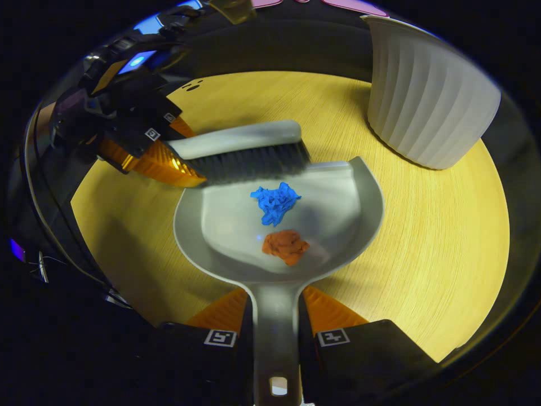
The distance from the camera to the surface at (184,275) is 18.2 centimeters.
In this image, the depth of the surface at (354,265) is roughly 15.4 centimeters.
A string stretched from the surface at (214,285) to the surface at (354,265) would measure 14.8 centimeters.
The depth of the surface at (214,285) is 17.1 centimeters.
